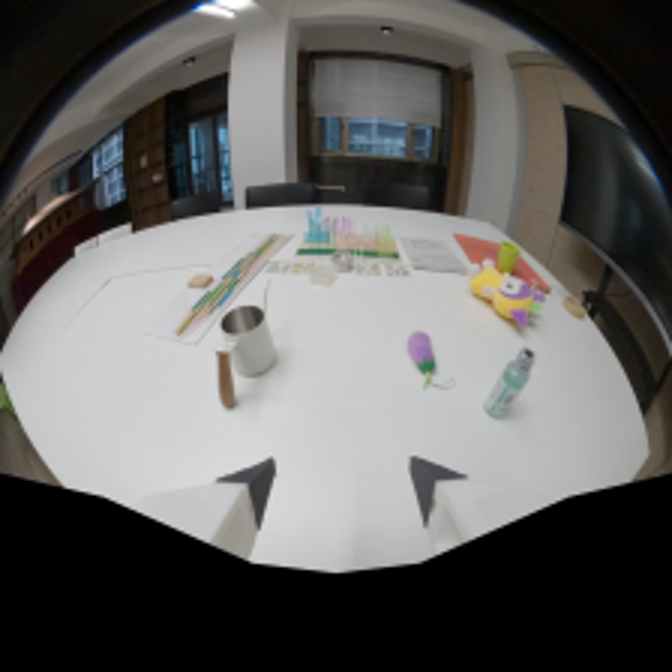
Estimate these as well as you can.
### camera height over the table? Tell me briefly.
The camera is at 12.2 in.

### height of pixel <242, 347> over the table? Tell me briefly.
Its height is 2.3 in.

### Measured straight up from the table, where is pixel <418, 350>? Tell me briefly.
It's 1.0 in up.

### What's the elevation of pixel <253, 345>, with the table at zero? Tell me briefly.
It's 2.3 in up.

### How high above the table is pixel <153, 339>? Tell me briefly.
Its height is 0.0 in.

